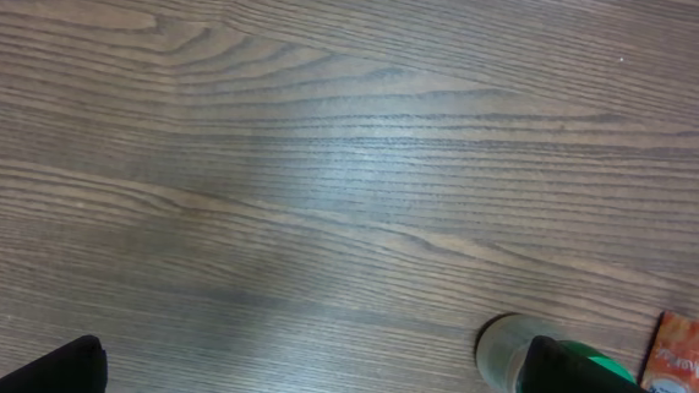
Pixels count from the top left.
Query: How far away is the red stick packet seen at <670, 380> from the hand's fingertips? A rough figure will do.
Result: About 15 inches.
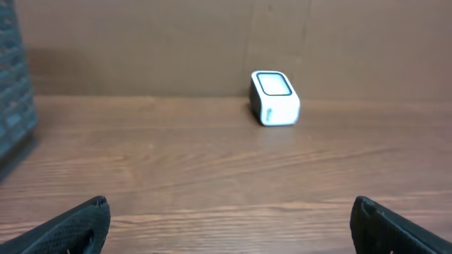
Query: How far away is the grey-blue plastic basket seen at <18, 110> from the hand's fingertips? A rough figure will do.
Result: About 15 inches.
